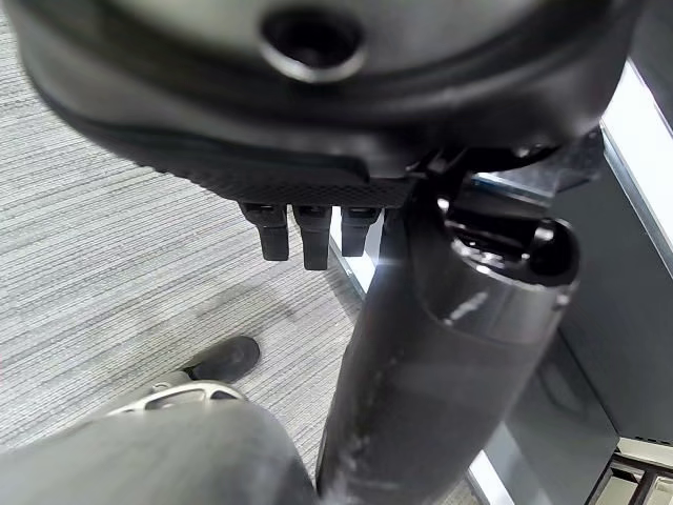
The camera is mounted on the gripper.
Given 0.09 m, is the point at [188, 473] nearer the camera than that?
nope
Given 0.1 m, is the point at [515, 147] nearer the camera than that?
yep
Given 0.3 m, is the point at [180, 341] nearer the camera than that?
nope
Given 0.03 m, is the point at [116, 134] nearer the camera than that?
nope
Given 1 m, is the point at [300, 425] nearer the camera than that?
yep
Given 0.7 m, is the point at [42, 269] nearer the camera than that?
yep
